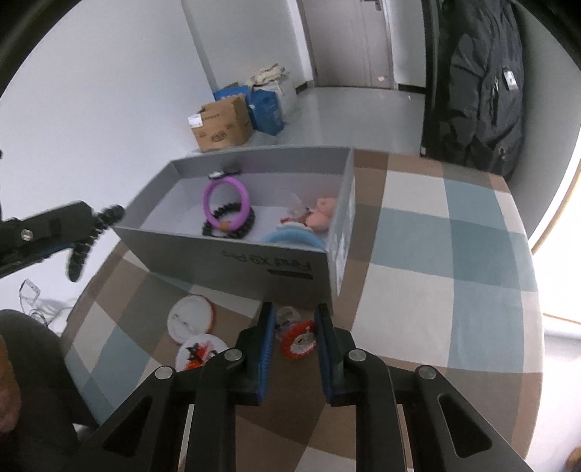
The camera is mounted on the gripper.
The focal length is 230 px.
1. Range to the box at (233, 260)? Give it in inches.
5
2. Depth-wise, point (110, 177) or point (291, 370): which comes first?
point (291, 370)
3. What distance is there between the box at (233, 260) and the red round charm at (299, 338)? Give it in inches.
2
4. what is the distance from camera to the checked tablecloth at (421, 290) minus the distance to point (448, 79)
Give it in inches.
-5
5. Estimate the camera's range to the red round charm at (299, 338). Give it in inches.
4
